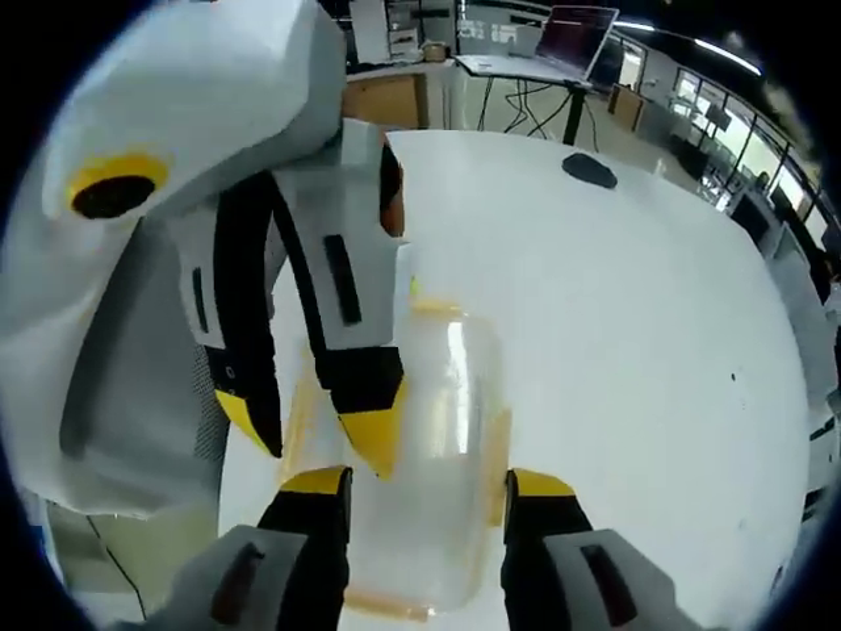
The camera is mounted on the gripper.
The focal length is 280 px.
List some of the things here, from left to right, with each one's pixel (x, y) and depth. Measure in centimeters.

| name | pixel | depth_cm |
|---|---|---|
| clear plastic container | [419, 534] | 16.6 |
| black computer mouse | [584, 167] | 34.2 |

